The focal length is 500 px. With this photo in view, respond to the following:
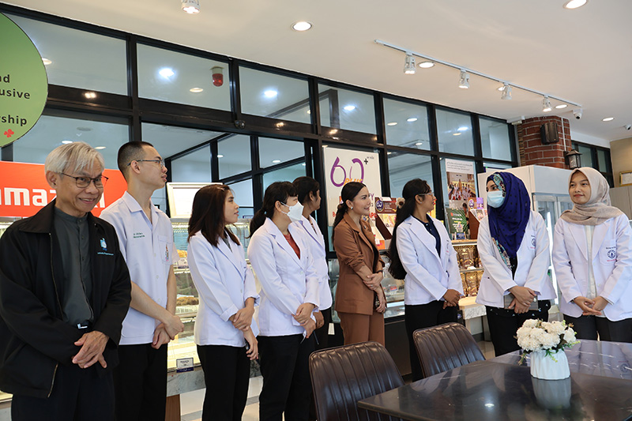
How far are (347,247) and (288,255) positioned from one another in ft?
2.43

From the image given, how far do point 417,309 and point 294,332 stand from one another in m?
1.16

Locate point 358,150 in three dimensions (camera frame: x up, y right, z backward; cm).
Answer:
(73, 52, -611)

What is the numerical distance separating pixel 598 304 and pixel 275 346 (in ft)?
6.95

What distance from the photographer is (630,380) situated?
1838 millimetres

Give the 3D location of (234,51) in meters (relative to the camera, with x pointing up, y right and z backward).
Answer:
(1.54, -0.79, -4.86)

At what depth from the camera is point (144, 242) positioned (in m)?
2.54

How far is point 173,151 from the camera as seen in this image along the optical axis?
26.2 ft

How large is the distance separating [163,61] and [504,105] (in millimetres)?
4916

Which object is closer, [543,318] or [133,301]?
[133,301]

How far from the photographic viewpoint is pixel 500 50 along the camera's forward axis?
5.16 m

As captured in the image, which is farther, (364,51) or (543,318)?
(364,51)

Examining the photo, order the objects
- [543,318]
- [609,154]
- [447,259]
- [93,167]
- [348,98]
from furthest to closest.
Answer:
[609,154]
[348,98]
[447,259]
[543,318]
[93,167]

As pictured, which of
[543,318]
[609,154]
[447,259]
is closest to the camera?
[543,318]

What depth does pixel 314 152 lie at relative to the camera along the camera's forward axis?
574 centimetres

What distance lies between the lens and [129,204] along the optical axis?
2.55m

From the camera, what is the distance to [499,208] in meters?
3.48

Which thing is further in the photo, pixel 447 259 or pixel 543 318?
pixel 447 259

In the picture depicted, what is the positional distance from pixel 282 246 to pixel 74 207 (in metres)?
1.39

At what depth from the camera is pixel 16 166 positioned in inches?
142

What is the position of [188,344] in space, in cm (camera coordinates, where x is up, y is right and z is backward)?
(-94, -89, -349)

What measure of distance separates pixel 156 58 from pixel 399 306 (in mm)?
3355

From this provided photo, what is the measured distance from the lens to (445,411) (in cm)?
161
